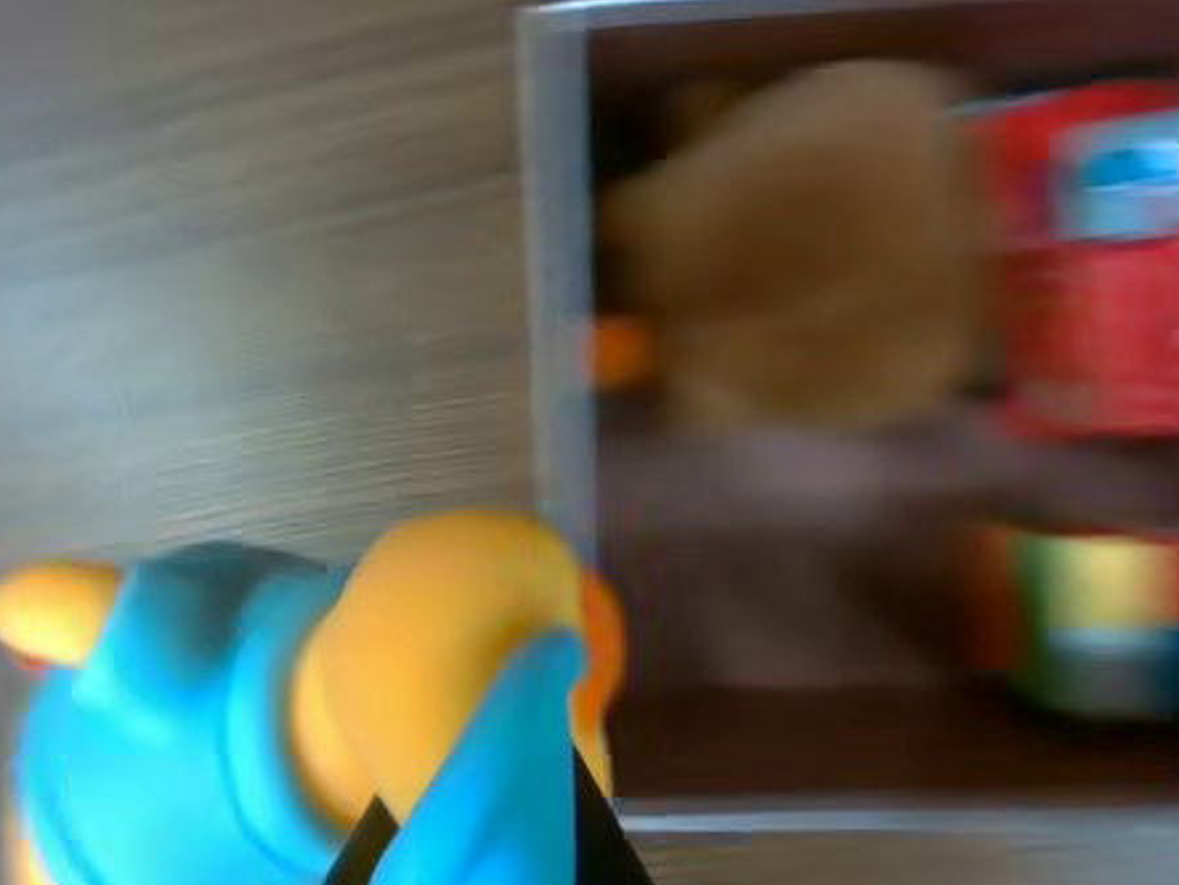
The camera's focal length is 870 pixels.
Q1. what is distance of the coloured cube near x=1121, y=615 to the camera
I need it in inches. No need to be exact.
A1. 9 in.

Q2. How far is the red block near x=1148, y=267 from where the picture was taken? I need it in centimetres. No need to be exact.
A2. 21 cm.

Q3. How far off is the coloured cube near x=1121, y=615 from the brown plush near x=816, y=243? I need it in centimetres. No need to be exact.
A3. 13 cm.

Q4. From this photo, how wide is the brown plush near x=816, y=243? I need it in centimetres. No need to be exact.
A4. 9 cm.

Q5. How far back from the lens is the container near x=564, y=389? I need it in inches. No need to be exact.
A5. 8 in.

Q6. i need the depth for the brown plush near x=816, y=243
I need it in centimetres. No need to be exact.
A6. 20 cm.

